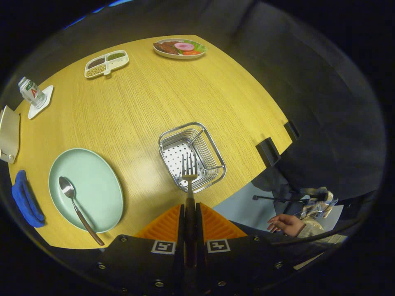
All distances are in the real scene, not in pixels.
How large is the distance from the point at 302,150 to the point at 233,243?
897mm

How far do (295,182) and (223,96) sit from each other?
1.193 m

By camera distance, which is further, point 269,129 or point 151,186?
point 269,129

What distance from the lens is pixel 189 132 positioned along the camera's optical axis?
246mm

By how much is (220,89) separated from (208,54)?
0.848 ft

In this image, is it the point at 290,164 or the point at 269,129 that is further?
the point at 290,164

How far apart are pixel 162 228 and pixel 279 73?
0.567 meters

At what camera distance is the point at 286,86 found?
342 millimetres

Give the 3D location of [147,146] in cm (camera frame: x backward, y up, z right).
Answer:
(-26.8, 0.4, -10.6)

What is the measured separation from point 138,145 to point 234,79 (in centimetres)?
40.6

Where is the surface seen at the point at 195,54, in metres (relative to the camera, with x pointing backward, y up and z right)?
(-0.358, 0.384, -0.001)

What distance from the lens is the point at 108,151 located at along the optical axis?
9.43 inches

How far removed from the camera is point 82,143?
0.220 metres

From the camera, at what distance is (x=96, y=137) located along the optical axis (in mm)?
236

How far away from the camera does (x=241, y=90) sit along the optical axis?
1.288ft

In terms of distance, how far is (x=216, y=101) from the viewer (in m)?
0.348

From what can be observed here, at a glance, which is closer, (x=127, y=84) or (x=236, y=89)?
(x=127, y=84)

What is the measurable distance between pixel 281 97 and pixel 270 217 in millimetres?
1606

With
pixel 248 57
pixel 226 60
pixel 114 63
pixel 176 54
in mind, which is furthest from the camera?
pixel 226 60

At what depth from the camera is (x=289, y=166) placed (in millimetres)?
910

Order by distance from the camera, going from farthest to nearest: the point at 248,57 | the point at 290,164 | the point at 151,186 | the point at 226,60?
the point at 290,164 → the point at 226,60 → the point at 248,57 → the point at 151,186

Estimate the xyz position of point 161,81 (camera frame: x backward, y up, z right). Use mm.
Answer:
(-322, 218, -100)

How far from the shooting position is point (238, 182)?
297 millimetres
